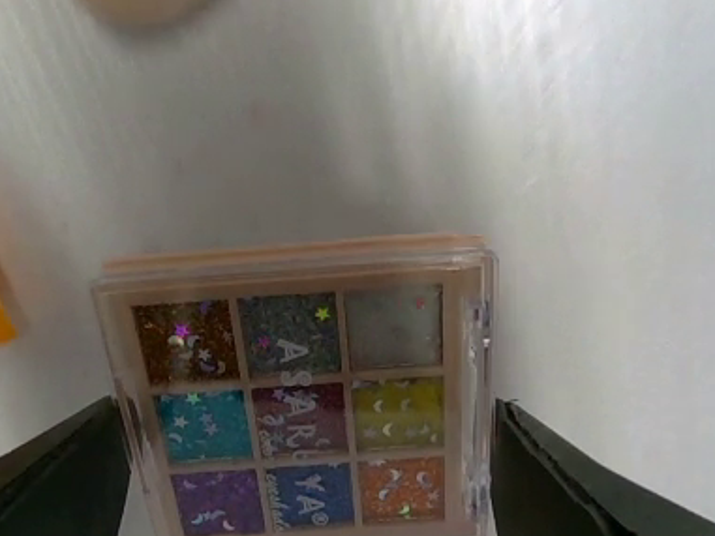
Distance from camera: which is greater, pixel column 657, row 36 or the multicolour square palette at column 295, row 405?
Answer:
Pixel column 657, row 36
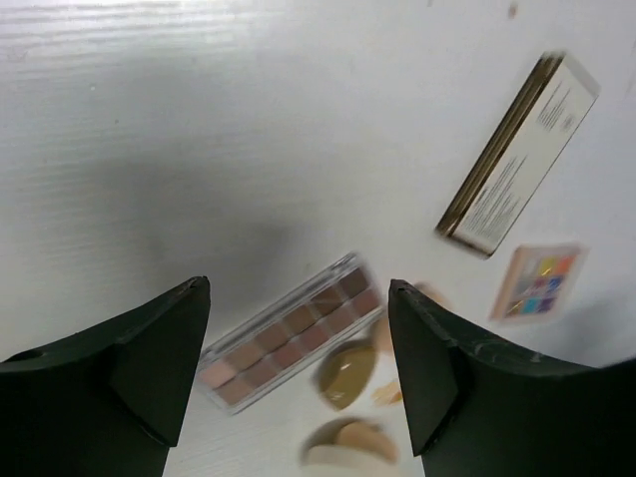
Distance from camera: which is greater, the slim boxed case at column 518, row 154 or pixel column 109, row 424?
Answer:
The slim boxed case at column 518, row 154
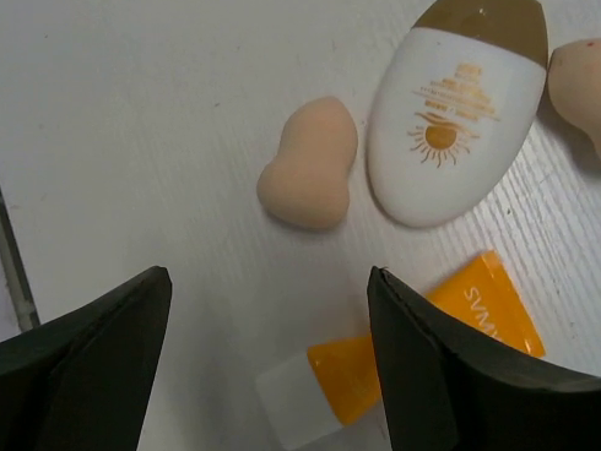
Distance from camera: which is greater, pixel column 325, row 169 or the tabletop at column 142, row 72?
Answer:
The tabletop at column 142, row 72
